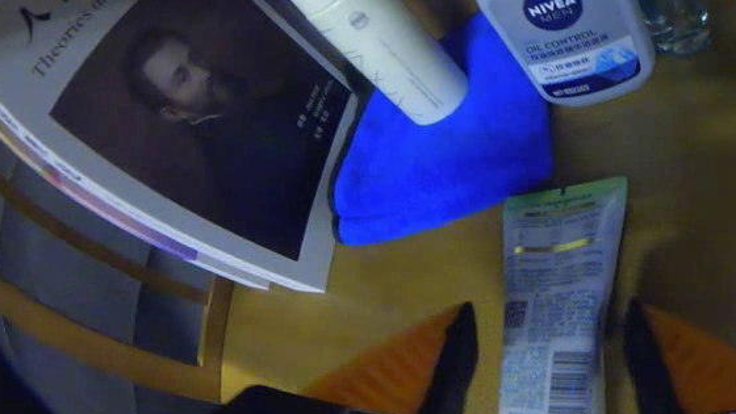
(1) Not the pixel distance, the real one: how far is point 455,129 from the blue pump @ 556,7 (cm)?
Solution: Roughly 10.0 centimetres in a straight line.
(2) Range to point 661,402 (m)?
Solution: About 0.077 metres from the camera.
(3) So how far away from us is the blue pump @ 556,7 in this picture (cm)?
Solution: I'd estimate 13.9 centimetres.
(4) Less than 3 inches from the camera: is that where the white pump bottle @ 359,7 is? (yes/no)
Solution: no
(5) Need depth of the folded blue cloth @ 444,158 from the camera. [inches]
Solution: Roughly 8.6 inches.
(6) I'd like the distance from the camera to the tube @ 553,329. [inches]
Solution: It's 5.6 inches away.
